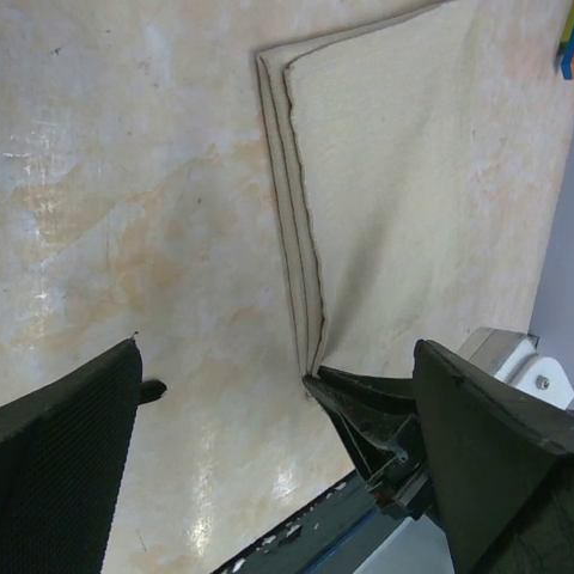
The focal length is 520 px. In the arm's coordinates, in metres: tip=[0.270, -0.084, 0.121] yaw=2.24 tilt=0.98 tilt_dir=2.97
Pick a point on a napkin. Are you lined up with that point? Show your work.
Napkin: pixel (421, 179)
Spot straight below the gripper: (86, 284)
Offset right in the picture: about 0.297 m
Offset up in the picture: about 0.027 m
Picture right, in the arm's axes = (cos(yaw), sin(yaw)) = (cos(2.24), sin(2.24)) = (-0.620, 0.784)
Picture up, in the arm's axes = (-sin(yaw), cos(yaw)) = (-0.784, -0.620)
Move = offset right * picture right + offset up * picture up = 0.297 * (-0.620, 0.784) + 0.027 * (-0.784, -0.620) = (-0.205, 0.216) m
Target = tip + move = (0.270, -0.084) + (-0.205, 0.216) = (0.065, 0.132) m
Distance to move = sqrt((-0.205)^2 + 0.216^2) = 0.298 m
Lined up (within 0.02 m)? 0.298 >= 0.02, so no
